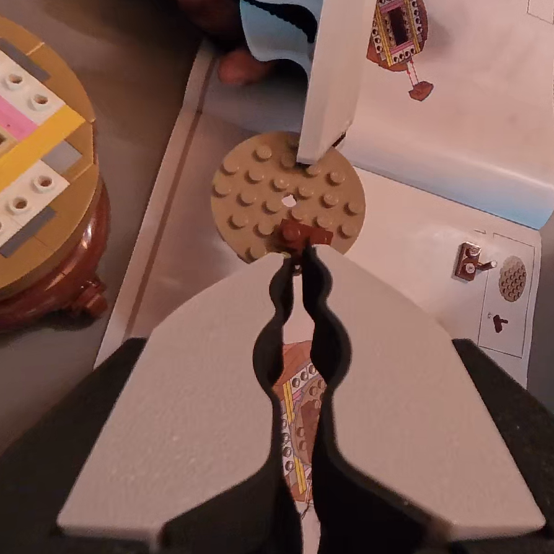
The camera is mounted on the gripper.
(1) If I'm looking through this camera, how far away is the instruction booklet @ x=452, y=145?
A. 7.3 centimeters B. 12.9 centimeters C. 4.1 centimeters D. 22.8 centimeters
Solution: D
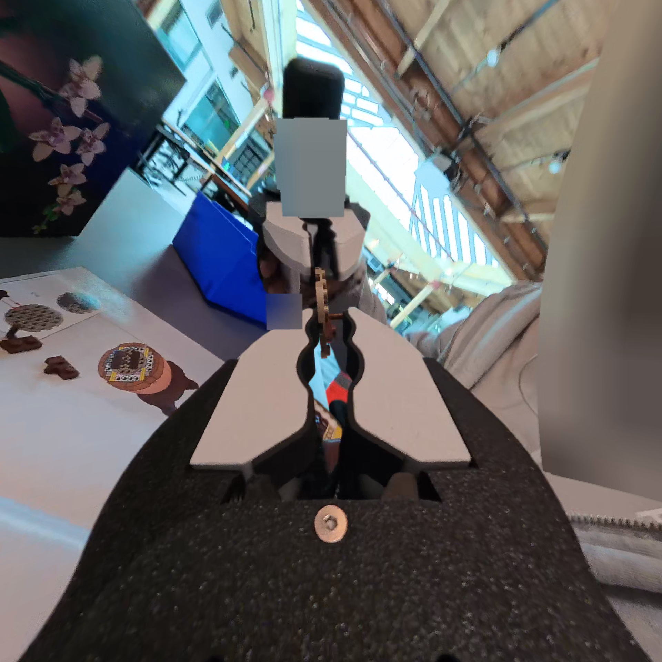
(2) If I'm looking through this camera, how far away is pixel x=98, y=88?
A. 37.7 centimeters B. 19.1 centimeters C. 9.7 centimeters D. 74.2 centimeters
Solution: B
